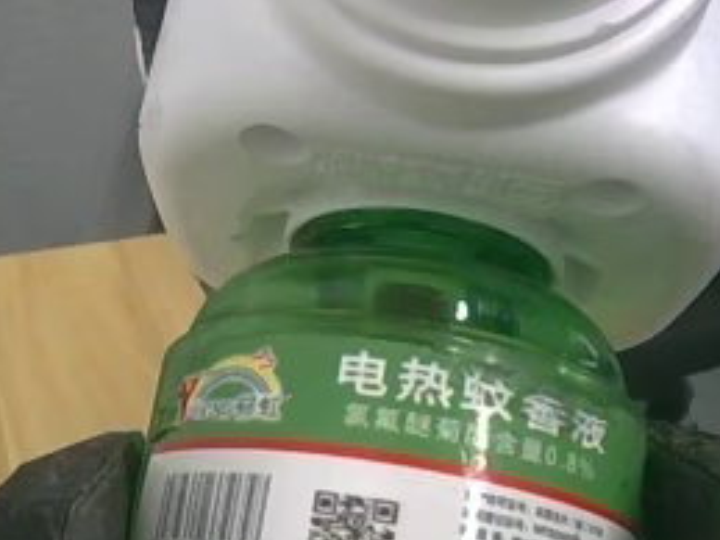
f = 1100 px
1. The green liquid bottle near (382,513) is how far from pixel (621,432)? Answer in inches. Number only.
0.9
2. Which of pixel (343,438) and pixel (68,335) is at the front, depth-wise?
pixel (343,438)
3. Find the distance between the green liquid bottle near (382,513) and the camera. Answer in inches. Number only.
3.1
4. Find the distance between pixel (468,82) and the camera. Answer in inches. Number only.
3.0
5. Tell me how far it is between pixel (468,82) and pixel (521,452). Answer in inches. Number only.
1.1
6. Now find how far pixel (68,335) is from pixel (229,271). Answer in inches. Number only.
15.2
7. From the camera, how far is pixel (621,432)? Answer in inches. Number only.
3.6
8. From this vantage point, how far off is pixel (229,271)? Answer in inches. Number only.
3.9
